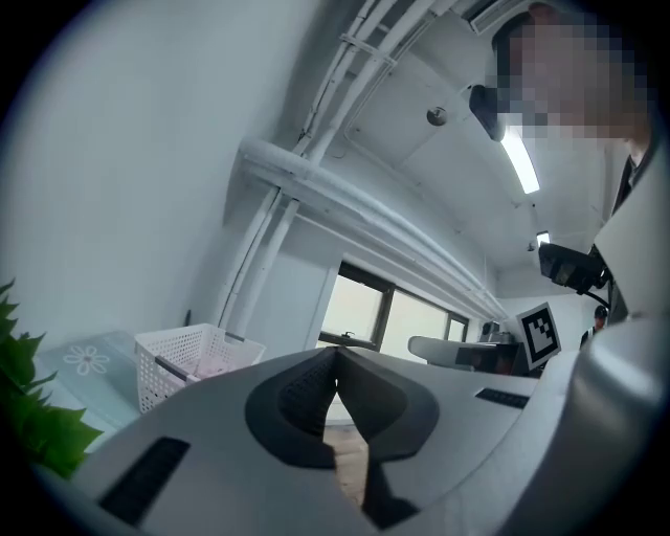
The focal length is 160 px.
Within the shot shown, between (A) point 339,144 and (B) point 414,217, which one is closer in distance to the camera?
(A) point 339,144

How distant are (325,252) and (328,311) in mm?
690

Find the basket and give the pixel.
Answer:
(166, 366)

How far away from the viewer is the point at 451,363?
138mm

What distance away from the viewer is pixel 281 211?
128.3 cm

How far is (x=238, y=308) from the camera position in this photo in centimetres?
98.4

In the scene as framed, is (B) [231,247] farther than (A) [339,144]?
No

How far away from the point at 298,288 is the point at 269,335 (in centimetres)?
48.0

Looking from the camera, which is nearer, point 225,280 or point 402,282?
point 225,280

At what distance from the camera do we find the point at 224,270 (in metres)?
1.147

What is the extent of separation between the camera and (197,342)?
0.430 metres

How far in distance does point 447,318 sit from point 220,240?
12.067ft

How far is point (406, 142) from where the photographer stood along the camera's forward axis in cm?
158.7

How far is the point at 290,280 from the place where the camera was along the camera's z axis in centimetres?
135.7

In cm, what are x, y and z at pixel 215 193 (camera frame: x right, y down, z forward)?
(-78.8, -50.9, 84.0)

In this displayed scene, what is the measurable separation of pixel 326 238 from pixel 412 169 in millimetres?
1704

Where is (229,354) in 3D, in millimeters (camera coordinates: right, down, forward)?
(-398, 324, 496)

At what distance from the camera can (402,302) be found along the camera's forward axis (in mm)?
2174
